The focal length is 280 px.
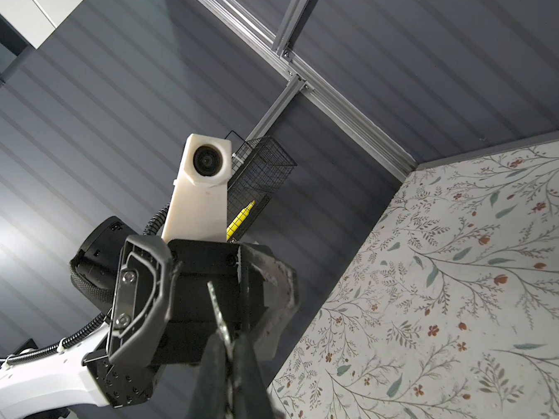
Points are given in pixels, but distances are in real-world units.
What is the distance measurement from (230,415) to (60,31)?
905 millimetres

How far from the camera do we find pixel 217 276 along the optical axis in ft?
0.59

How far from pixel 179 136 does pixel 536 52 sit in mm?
661

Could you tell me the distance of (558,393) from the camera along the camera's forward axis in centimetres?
31.5

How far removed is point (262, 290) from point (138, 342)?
0.245 ft

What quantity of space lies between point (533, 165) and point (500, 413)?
34.5 cm

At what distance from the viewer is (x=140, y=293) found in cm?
14.6

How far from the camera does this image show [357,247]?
804 mm

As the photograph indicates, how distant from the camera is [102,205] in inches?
24.66

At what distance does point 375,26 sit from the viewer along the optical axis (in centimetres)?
55.1

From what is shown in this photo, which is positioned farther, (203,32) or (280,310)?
(203,32)

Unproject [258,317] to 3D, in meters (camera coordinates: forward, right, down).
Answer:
(0.168, -0.014, 0.059)

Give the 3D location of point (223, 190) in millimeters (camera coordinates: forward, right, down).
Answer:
(200, -42, -13)

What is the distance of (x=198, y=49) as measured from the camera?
0.70 metres

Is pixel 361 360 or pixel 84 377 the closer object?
pixel 84 377

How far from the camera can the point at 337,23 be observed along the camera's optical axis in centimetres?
59.0

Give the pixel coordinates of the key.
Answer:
[217, 312]

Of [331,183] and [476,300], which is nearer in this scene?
[476,300]
